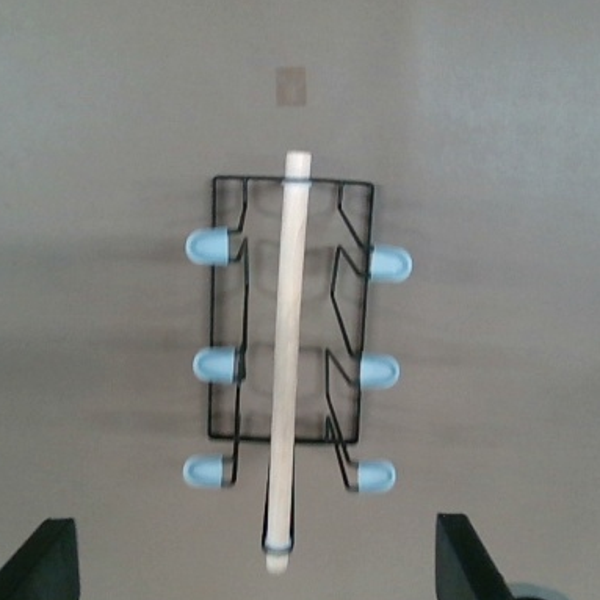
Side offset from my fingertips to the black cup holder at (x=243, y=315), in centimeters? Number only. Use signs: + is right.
-3.6
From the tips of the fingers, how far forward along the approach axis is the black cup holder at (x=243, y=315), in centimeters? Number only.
35.5
